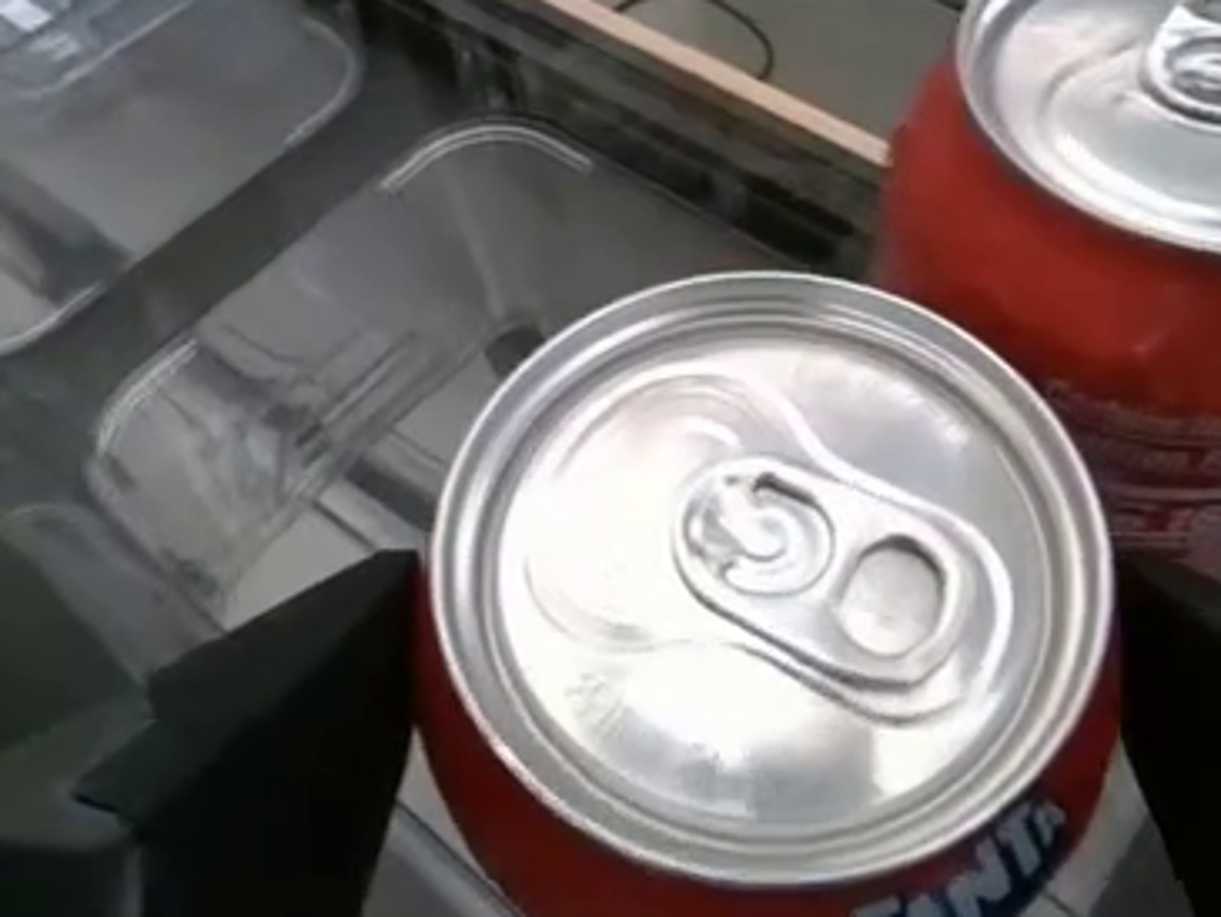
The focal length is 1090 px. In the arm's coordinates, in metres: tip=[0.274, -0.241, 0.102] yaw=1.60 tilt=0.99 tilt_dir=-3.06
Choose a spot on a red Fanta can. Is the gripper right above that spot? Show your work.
Red Fanta can: at (774, 630)
Spot straight below the gripper: (758, 600)
Gap right in the picture ≈ 0.001 m
Gap up in the picture ≈ -0.014 m
Picture right, in the arm's axes = (cos(yaw), sin(yaw)) = (cos(1.60), sin(1.60)) = (-0.029, 1.000)
Picture up, in the arm's axes = (-sin(yaw), cos(yaw)) = (-1.000, -0.029)
Move = gap right × picture right + gap up × picture up = 0.001 × (-0.029, 1.000) + (-0.014) × (-1.000, -0.029) = (0.014, 0.001) m
Target = tip + move = (0.274, -0.241) + (0.014, 0.001) = (0.288, -0.240) m
Length of the move = √(0.014² + 0.001²) = 0.014 m
Lined up (within 0.02 m)? 0.014 < 0.02, so yes
